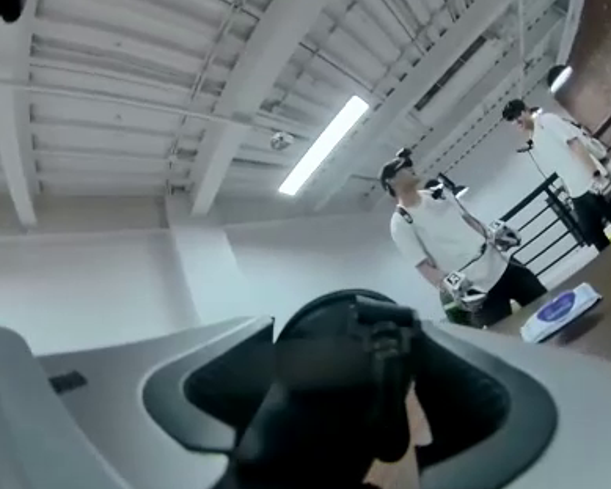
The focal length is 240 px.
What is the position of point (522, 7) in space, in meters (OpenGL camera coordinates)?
(2.529, 2.737, -1.174)

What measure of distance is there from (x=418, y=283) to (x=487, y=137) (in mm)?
3583

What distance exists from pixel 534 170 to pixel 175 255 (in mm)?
6242

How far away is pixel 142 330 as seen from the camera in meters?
1.849

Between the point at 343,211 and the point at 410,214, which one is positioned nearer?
the point at 410,214

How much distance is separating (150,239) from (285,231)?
1.722 m

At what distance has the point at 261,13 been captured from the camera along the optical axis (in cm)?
121.0

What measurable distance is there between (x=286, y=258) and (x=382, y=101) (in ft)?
7.953

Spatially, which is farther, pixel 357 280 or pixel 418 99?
pixel 357 280

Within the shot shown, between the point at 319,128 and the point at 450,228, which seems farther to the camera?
the point at 319,128

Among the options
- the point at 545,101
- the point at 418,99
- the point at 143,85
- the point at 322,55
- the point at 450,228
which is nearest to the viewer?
the point at 450,228

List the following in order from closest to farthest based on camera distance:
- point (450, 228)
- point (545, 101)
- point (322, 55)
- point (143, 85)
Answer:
point (450, 228)
point (143, 85)
point (322, 55)
point (545, 101)

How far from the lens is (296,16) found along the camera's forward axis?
3.436 feet

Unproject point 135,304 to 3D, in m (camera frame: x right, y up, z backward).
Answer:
(-1.478, -0.563, -1.920)

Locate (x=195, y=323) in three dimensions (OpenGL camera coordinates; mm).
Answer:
(-1009, -737, -2143)

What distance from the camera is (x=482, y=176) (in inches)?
163.89

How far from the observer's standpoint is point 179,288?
7.288 ft

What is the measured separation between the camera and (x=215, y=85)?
1.628 m

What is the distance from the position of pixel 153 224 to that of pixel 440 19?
3.853 m

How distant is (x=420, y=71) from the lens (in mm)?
2122

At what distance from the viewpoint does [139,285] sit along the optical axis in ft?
6.589

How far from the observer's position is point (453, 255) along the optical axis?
1064 mm

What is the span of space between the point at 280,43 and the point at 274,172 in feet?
6.063
